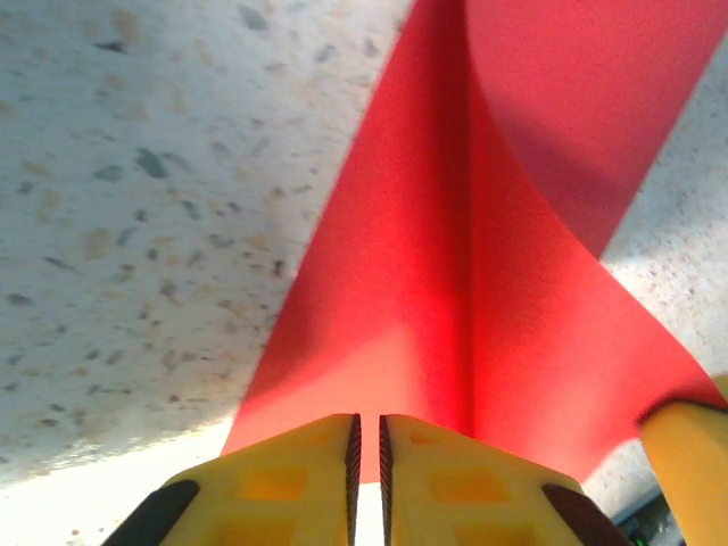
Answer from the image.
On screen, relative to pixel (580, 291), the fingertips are lower.
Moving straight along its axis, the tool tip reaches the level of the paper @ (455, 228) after 3.3 cm.
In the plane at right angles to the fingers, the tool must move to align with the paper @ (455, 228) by 2.0 cm to the right and 3.4 cm up.
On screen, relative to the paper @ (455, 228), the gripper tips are lower.
